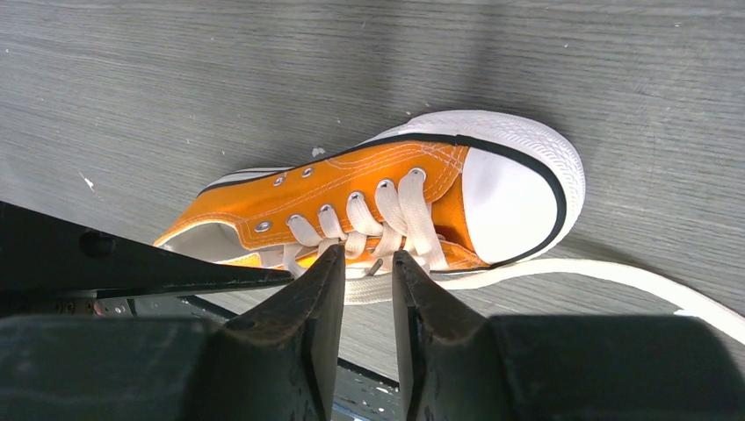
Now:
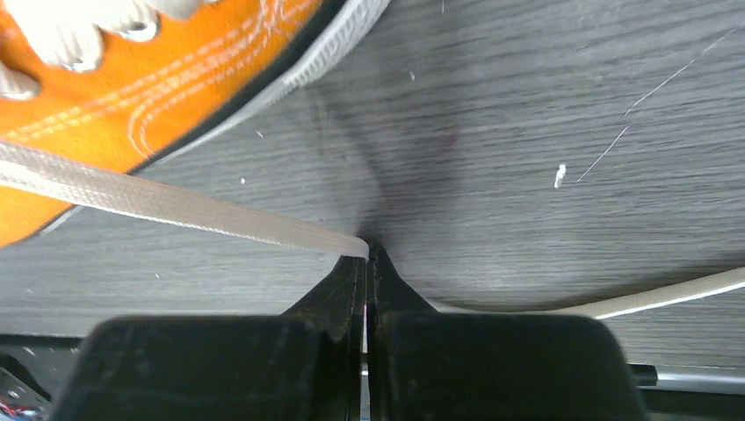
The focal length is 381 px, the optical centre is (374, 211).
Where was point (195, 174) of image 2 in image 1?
hidden
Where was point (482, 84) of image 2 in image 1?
[513, 292]
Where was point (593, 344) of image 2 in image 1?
on the gripper
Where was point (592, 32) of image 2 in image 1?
[563, 297]
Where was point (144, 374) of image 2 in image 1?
on the gripper
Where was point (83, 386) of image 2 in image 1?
on the gripper
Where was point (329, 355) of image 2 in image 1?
on the gripper
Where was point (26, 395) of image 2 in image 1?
[122, 313]
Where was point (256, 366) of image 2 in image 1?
on the gripper
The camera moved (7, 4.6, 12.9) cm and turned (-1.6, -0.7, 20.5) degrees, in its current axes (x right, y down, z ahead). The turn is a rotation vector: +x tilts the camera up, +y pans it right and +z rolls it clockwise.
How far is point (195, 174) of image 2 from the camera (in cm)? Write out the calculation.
Match in image 1: hidden, so can't triangulate
Estimated depth ≈ 15.0 cm
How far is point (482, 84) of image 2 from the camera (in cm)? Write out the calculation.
Match in image 1: (513, 292)
Lens distortion: small
With the camera's turn undone = (513, 292) rotated by (1.6, 0.7, -20.5) degrees = (535, 227)
Shift in y = 227 - 84 = 143 px
Pixels from centre = 227 - 211 = 16 px
Depth = (focal length * move down - pixels from centre * move ahead) / shift = (381 * 4.6 - 16 * 12.9) / 143 = (1752.6 - 206.4) / 143 = 1546.2 / 143 = 10.8 cm
